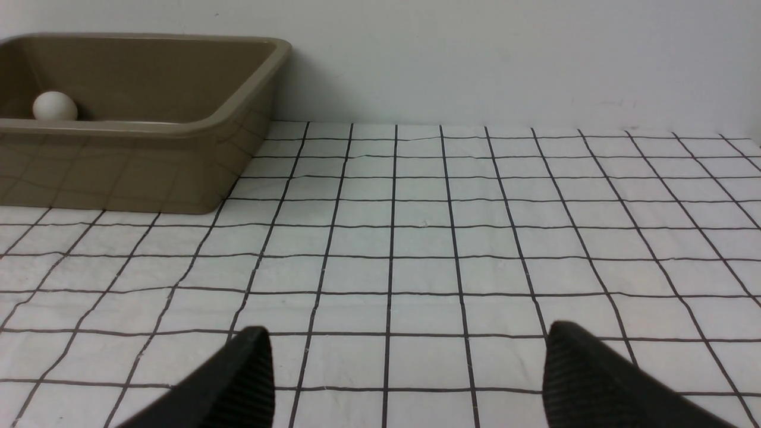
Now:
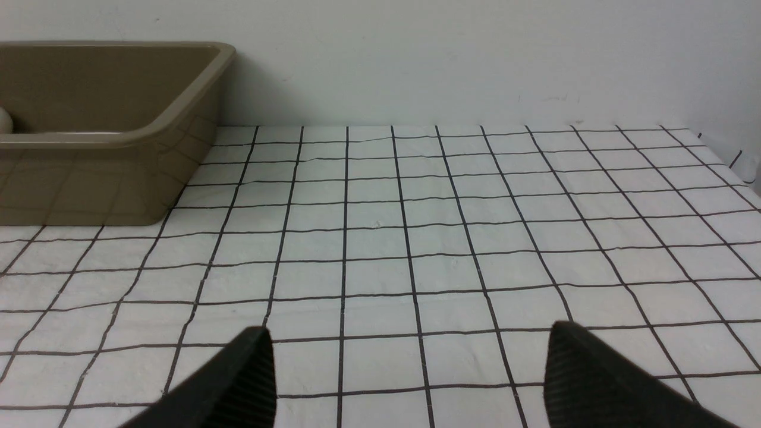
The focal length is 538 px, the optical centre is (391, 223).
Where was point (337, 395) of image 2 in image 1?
[383, 390]
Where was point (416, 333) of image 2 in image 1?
[462, 334]
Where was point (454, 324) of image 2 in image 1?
[501, 327]
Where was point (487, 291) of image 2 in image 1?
[536, 296]
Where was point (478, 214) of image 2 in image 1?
[527, 217]
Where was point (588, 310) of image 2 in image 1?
[640, 321]
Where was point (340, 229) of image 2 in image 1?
[387, 226]
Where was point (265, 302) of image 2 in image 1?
[313, 294]
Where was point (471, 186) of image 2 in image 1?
[521, 189]
